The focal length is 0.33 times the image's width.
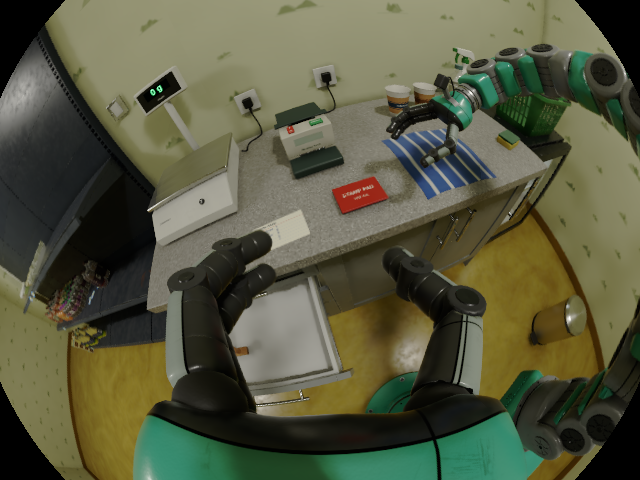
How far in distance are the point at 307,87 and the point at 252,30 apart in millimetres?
317

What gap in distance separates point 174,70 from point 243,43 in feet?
0.82

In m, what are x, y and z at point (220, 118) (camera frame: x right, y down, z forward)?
(-0.391, -0.477, 0.669)

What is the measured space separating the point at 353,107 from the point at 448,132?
1.914 ft

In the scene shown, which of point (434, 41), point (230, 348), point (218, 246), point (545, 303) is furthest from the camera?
point (545, 303)

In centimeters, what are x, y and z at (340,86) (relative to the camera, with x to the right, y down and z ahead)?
(8.2, -61.7, 69.0)

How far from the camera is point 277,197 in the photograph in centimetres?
53.6

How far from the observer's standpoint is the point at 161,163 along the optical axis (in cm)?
71.3

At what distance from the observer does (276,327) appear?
0.65m

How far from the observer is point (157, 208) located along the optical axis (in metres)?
0.53

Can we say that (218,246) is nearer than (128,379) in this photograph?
Yes

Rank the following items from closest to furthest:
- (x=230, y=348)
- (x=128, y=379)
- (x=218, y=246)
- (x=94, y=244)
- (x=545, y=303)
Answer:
(x=230, y=348), (x=218, y=246), (x=94, y=244), (x=545, y=303), (x=128, y=379)

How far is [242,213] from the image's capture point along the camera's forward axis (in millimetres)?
535

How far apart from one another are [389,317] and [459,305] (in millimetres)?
1217

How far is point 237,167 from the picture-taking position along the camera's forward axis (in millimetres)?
624

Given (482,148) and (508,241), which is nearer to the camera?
(482,148)

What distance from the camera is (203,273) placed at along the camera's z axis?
74 millimetres

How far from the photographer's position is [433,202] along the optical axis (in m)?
0.43

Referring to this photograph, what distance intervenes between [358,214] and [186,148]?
77.6 centimetres

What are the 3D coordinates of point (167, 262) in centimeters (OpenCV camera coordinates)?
(-45.4, 6.7, 51.1)

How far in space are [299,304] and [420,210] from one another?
475 millimetres

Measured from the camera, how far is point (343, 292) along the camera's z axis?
0.80 meters
